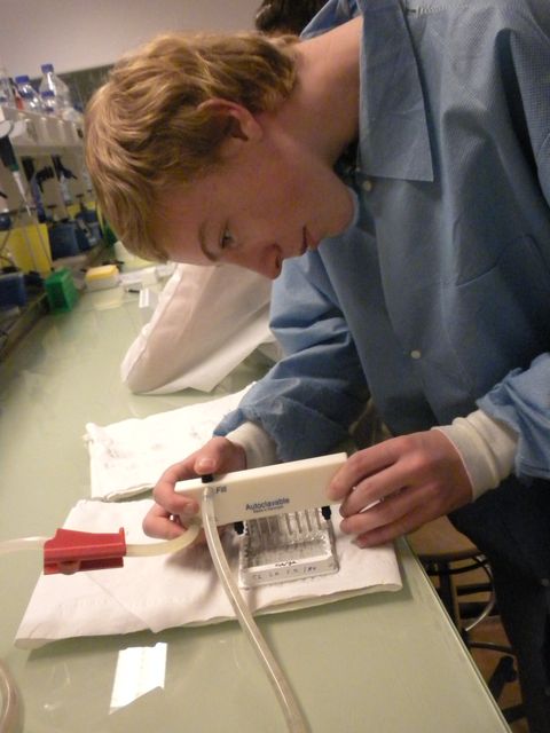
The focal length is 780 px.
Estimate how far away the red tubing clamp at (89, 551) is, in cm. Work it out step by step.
Endpoints: (43, 551), (126, 551)
Actual size ≈ 7.4 cm
Apparent size = 126 − 43 = 83 px
Distance from the camera = focal length × actual size ÷ apparent size = 780 × 7.4 ÷ 83 = 69.5 cm
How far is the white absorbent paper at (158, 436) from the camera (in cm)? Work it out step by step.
Endpoints: (86, 426), (251, 387)
Actual size ≈ 22.9 cm
Apparent size = √((251 − 86)² + (426 − 387)²) = 170 px
Distance from the camera = focal length × actual size ÷ apparent size = 780 × 22.9 ÷ 170 = 105.1 cm
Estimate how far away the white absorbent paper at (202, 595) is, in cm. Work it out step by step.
Endpoints: (21, 617), (399, 566)
Actual size ≈ 36.9 cm
Apparent size = √((399 − 21)² + (617 − 566)²) = 381 px
Distance from the camera = focal length × actual size ÷ apparent size = 780 × 36.9 ÷ 381 = 75.5 cm
